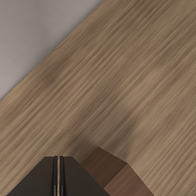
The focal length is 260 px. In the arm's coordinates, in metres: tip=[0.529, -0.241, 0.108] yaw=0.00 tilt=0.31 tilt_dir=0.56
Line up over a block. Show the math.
Block: at (114, 174)
Where the gripper would land: (43, 151)
Gap right in the image ~ 0.031 m
Gap up in the image ~ -0.005 m
Image right, in the arm's axes = (cos(yaw), sin(yaw)) = (cos(0.00), sin(0.00)) = (1.000, 0.000)
Image up, in the arm's axes = (-sin(yaw), cos(yaw)) = (0.000, 1.000)
Move = gap right * image right + gap up * image up = 0.031 * (1.000, 0.000) + (-0.005) * (0.000, 1.000) = (0.031, -0.005) m
Target = tip + move = (0.529, -0.241) + (0.031, -0.005) = (0.560, -0.246) m
Length of the move = sqrt(0.031**2 + (-0.005)**2) = 0.031 m
Lined up before the move (within 0.02 m)? 0.031 >= 0.02, so no
